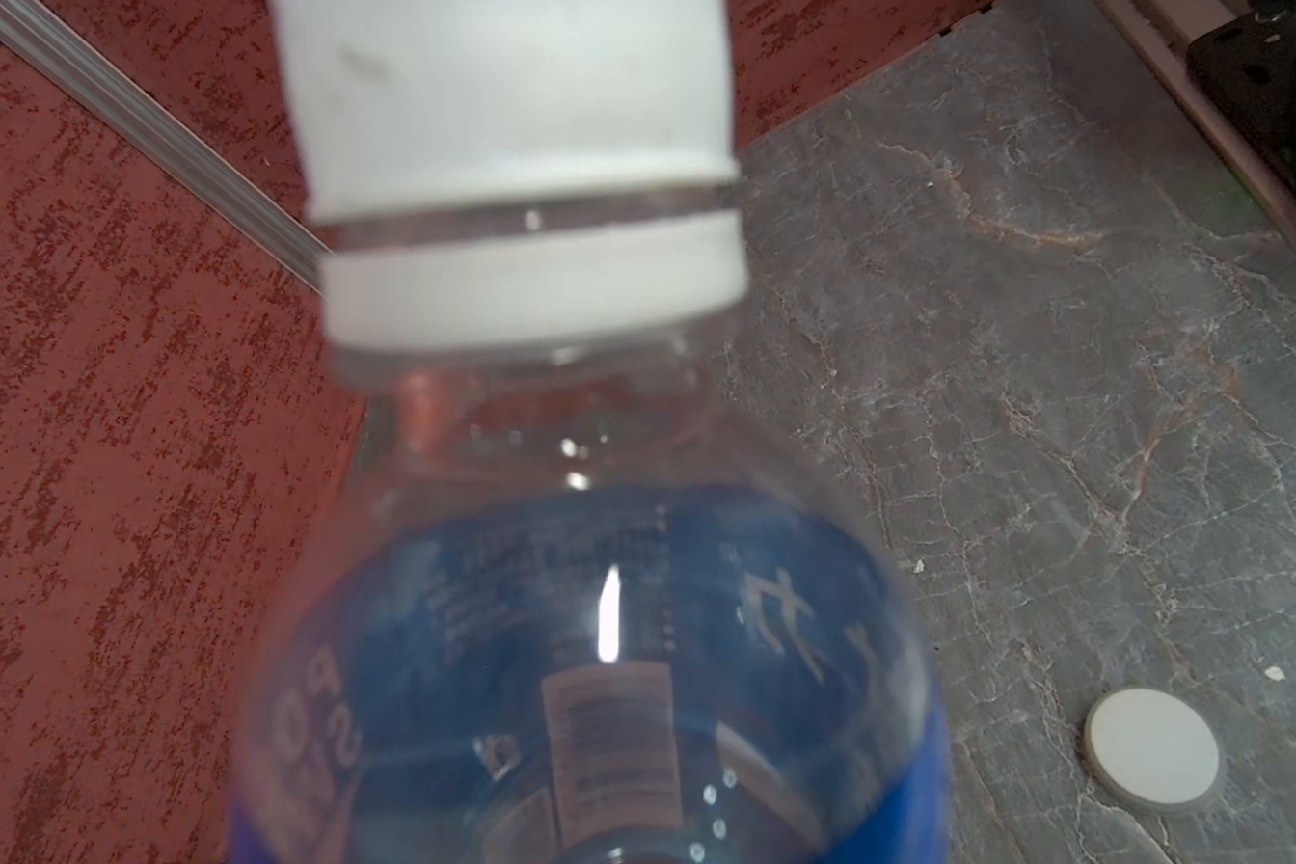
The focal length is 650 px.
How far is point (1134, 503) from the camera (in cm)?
28.3
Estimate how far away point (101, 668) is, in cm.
48.4
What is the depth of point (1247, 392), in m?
0.28
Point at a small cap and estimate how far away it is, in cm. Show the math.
Pixel: (1152, 751)
Edges: (1135, 806), (1172, 695)
Apparent size = √((1172 - 1135)² + (806 - 695)²) = 117 px
True size ≈ 4.0 cm
Distance from the camera = focal length · true size / apparent size = 650 · 4.0 / 117 = 22.2 cm
